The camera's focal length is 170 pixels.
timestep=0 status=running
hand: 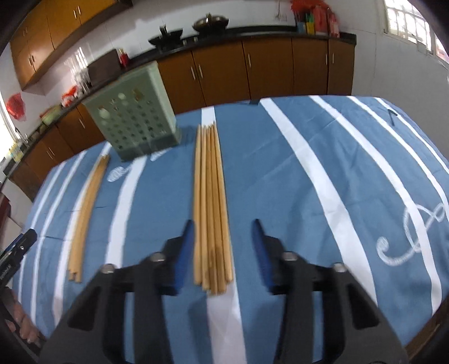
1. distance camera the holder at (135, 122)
24.2cm
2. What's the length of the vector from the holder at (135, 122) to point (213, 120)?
15.1cm
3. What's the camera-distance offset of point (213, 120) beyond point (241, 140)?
6.2cm
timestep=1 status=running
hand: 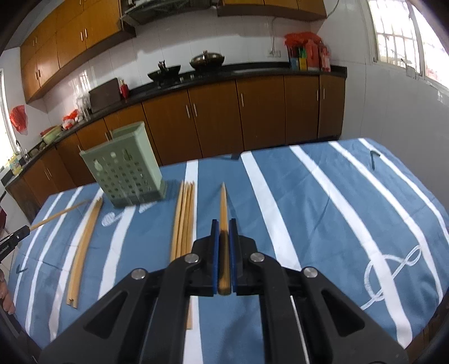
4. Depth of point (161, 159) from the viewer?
147.0cm
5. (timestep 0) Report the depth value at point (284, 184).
19.3cm
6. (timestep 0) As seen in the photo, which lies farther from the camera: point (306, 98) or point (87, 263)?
point (306, 98)
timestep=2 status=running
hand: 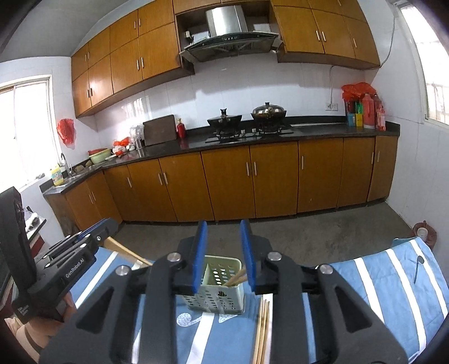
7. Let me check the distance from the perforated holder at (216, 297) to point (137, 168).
146.9cm
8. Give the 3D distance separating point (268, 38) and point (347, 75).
108.8cm
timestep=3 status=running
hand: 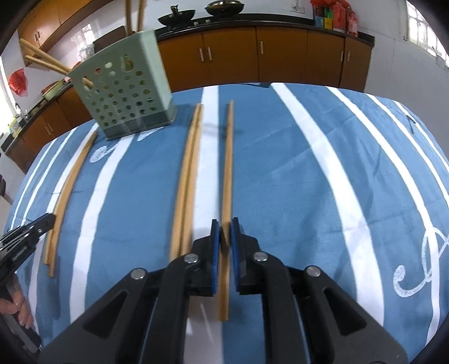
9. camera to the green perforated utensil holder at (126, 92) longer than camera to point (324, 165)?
yes
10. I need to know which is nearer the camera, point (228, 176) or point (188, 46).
point (228, 176)
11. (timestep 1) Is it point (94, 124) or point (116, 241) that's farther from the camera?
point (94, 124)
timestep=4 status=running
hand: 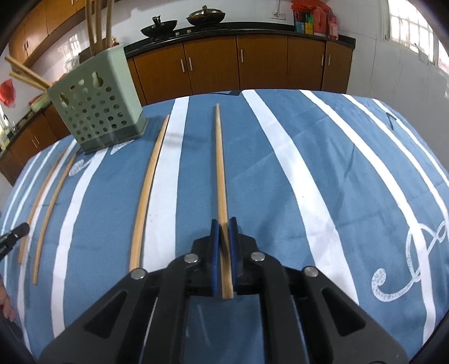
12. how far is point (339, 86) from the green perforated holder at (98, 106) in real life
192.1cm
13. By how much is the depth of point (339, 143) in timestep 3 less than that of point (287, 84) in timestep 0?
107.2cm
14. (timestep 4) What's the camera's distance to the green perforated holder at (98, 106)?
17.6cm
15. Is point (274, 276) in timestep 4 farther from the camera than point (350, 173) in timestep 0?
no
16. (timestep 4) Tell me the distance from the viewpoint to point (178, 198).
15.3cm
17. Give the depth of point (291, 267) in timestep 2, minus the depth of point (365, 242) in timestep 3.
-2.9cm
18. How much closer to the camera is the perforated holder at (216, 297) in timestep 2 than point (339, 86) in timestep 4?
98.1cm
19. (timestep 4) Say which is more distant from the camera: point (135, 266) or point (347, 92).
point (347, 92)
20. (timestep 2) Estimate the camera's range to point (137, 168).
145.1cm
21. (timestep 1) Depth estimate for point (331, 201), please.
25.5cm
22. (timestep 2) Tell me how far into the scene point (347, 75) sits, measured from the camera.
129.2cm
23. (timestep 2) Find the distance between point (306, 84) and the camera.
145.0cm
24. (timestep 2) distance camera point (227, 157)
131.6cm
